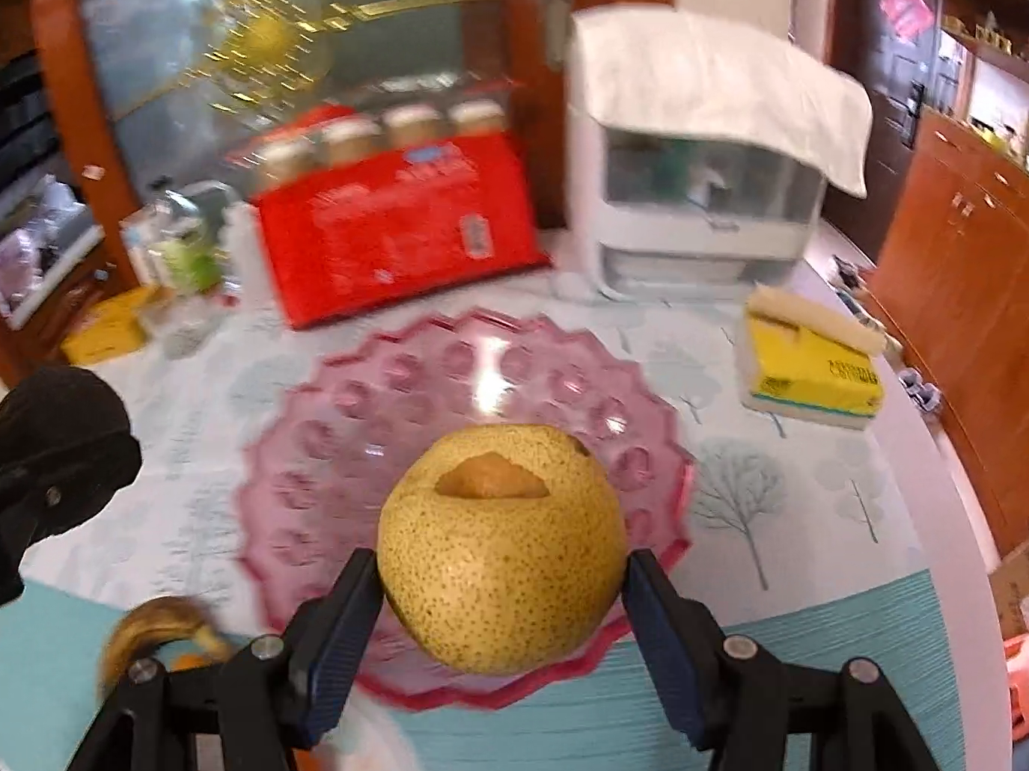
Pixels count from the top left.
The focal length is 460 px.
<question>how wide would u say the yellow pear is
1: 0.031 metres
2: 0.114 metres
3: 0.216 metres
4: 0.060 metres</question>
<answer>4</answer>
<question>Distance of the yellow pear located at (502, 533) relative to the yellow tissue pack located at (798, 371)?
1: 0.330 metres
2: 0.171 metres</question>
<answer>1</answer>
